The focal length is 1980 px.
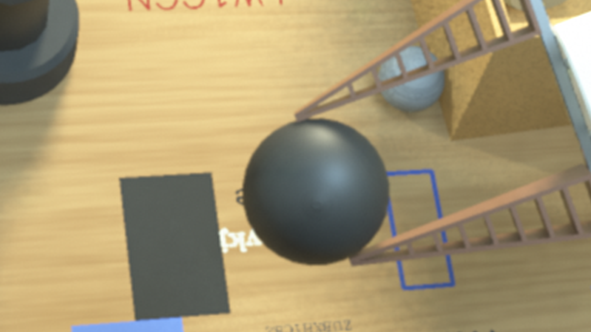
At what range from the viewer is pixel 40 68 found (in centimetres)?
113.6

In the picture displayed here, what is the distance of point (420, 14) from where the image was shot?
4.003 ft

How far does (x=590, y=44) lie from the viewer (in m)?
0.862

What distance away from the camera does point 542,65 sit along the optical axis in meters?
1.129

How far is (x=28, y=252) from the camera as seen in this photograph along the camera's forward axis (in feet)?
3.675

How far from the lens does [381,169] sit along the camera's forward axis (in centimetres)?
88.2
